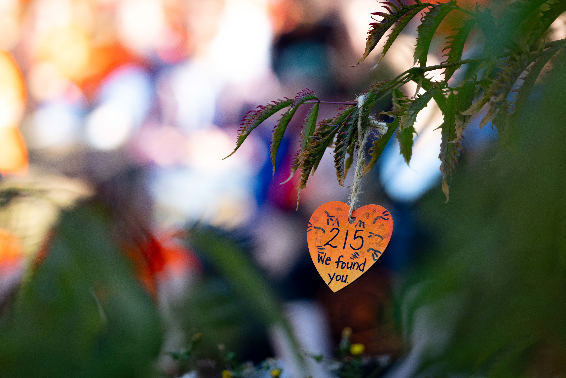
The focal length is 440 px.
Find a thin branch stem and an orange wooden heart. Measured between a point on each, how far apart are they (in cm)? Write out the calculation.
Thin branch stem: at (328, 102), depth ≈ 30.1 cm
Orange wooden heart: at (347, 241), depth ≈ 33.8 cm
Offset across the image ≈ 10.1 cm
Depth offset = 33.8 - 30.1 = 3.7 cm
Straight-line distance = √(offset across the image² + depth offset²) = √(10.1² + 3.7²) = 10.8 cm
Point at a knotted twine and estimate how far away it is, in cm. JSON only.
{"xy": [359, 158], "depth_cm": 29.4}
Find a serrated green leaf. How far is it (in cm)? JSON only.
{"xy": [447, 146], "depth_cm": 27.4}
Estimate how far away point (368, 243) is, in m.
0.33
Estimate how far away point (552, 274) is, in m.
0.31
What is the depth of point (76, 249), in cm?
50.5
